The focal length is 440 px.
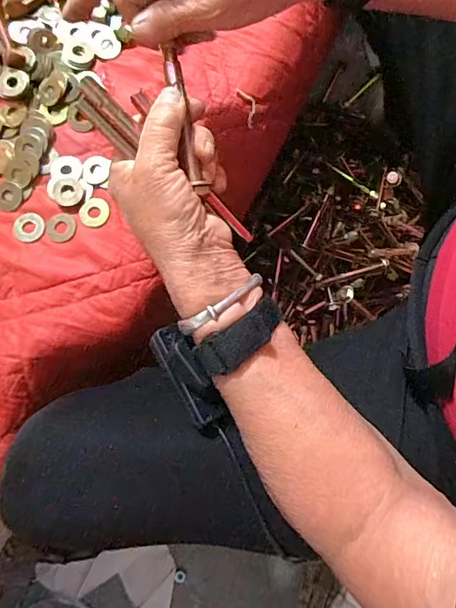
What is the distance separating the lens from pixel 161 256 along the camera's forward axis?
0.907ft

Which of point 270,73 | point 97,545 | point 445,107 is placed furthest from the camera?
point 445,107

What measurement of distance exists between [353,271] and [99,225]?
0.346 meters

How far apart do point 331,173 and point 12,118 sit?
400 mm

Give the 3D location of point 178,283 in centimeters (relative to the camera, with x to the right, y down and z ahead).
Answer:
(-2.9, -1.5, 27.6)

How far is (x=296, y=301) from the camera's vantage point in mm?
619

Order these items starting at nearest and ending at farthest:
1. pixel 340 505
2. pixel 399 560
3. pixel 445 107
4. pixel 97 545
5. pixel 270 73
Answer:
pixel 399 560 → pixel 340 505 → pixel 97 545 → pixel 270 73 → pixel 445 107

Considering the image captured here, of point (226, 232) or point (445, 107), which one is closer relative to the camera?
point (226, 232)

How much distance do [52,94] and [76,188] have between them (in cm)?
8.6

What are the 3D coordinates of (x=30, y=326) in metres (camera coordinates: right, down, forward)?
(-0.152, 0.014, 0.371)

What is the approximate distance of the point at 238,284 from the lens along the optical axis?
0.963 feet

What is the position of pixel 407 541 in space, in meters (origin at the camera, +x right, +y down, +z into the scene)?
(0.096, 0.123, 0.247)

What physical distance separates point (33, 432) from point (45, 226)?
0.160 m

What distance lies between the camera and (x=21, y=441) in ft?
1.104

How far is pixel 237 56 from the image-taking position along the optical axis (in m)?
0.369

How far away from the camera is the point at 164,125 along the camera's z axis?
264 mm

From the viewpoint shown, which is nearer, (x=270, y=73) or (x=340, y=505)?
(x=340, y=505)

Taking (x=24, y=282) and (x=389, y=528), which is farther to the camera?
(x=24, y=282)

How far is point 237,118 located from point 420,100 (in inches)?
14.79

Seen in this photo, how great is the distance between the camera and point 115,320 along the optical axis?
0.373 m

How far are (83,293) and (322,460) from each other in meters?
0.221

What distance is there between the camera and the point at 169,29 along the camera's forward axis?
0.262m

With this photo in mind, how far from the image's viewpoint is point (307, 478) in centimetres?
27.7
